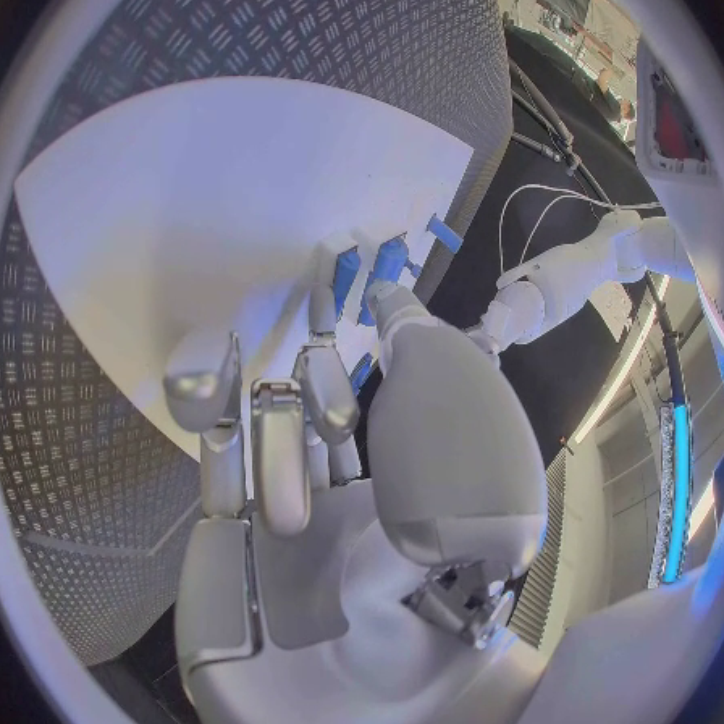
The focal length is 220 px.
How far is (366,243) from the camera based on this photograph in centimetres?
14.9

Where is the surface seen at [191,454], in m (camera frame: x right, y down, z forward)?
(-0.109, 0.048, 0.111)

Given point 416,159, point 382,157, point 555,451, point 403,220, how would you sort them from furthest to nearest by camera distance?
point 555,451, point 403,220, point 416,159, point 382,157

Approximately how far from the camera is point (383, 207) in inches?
5.58

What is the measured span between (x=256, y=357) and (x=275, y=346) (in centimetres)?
1.5

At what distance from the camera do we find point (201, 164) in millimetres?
43

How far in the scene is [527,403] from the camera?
35.64 inches

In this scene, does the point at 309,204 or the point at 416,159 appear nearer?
the point at 309,204

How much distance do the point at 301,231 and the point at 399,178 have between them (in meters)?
0.089

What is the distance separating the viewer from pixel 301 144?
0.067 metres

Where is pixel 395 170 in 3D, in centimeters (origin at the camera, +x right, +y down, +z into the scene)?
(2.2, -10.4, 12.6)

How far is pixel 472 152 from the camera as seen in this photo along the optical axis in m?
0.232

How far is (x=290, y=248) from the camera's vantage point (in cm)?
9.6

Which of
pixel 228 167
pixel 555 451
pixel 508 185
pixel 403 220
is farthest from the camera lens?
pixel 555 451

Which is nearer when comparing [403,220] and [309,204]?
[309,204]

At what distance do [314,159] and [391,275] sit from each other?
8.1cm

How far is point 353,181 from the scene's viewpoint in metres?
0.103

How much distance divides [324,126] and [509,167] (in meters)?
0.754

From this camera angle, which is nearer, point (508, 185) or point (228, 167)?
point (228, 167)

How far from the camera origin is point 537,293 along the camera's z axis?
0.926 feet

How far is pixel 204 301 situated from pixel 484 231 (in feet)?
2.675

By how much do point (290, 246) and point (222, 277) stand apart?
35mm

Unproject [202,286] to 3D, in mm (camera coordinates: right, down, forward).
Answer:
(-60, -22, 68)
